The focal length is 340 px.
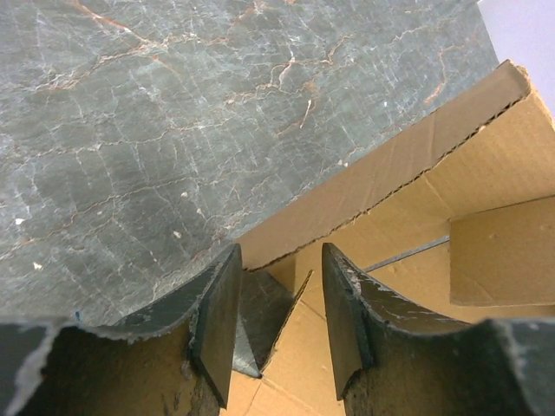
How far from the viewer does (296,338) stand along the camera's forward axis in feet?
0.80

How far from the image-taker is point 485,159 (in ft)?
0.45

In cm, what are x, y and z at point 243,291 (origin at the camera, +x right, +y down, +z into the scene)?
(-2.7, 5.7, 22.7)

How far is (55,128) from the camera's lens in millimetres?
185

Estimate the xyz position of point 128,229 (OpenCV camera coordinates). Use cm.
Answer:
(-8.9, 1.3, 19.5)

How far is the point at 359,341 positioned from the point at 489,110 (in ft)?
0.32

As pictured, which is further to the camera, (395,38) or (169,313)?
(395,38)

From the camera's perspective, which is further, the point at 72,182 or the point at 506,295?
the point at 72,182

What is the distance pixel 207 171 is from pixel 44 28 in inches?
4.81

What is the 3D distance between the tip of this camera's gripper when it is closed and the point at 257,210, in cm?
10.1

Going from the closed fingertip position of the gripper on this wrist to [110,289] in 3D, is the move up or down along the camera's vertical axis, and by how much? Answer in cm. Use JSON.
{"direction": "down", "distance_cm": 2.5}

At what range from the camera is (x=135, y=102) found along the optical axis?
8.38 inches

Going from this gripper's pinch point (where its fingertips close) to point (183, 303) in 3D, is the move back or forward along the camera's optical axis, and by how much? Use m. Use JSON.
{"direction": "back", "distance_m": 0.064}

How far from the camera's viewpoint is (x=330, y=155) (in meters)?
0.30

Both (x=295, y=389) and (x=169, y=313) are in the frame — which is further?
(x=295, y=389)

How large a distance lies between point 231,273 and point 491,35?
2.374 ft

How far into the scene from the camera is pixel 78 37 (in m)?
0.20

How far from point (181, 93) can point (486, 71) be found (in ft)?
1.75

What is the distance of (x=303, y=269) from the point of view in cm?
23.8

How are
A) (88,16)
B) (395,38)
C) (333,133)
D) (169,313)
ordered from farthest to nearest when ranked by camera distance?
(395,38)
(333,133)
(88,16)
(169,313)

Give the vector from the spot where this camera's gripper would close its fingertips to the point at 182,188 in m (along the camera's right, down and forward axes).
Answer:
(-0.062, -0.031, 0.069)

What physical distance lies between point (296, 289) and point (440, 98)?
0.34 m

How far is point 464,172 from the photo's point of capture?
0.14 metres

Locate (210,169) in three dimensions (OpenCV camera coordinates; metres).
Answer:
(-0.050, -0.026, 0.233)

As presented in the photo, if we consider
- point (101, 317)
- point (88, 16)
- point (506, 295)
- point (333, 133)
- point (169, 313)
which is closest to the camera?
point (169, 313)

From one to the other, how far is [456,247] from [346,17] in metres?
0.30

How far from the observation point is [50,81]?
0.19 meters
